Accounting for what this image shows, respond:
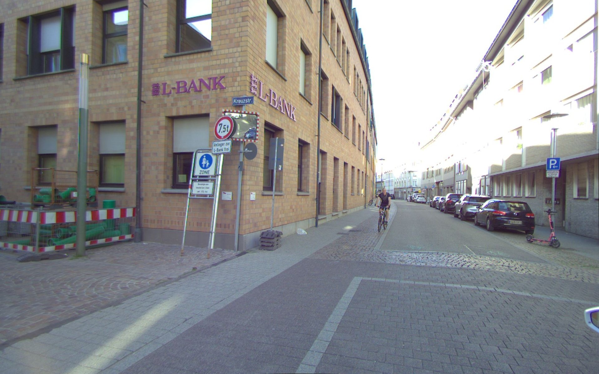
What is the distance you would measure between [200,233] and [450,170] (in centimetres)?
4209

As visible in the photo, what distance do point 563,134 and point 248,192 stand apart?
46.4 feet

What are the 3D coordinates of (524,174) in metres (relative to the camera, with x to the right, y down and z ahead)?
(13.79, -0.91, 19.04)

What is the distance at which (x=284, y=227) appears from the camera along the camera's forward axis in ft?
35.7

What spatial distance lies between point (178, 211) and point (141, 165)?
185cm

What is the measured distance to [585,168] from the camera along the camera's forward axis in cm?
1267

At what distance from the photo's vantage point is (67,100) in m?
10.0

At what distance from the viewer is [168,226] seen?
8.72 m

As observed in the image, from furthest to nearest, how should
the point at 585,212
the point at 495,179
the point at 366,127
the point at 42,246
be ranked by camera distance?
1. the point at 366,127
2. the point at 495,179
3. the point at 585,212
4. the point at 42,246

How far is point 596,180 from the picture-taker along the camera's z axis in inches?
474

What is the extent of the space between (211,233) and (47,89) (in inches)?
318

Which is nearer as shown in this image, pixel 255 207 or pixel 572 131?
pixel 255 207

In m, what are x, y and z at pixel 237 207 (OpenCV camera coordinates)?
(-1.66, 0.46, 7.90)

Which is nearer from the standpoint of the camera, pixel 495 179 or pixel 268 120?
pixel 268 120

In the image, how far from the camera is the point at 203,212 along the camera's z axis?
8205 millimetres

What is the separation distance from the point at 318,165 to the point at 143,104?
9026mm

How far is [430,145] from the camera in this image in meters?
63.7

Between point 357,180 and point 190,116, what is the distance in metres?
20.4

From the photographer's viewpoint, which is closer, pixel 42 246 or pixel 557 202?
pixel 42 246

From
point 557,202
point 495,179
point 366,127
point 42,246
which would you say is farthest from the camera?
point 366,127

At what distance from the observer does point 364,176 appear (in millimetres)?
34010

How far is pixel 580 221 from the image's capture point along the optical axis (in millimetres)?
12947

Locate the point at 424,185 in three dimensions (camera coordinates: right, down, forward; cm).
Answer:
(2437, -72, 6106)
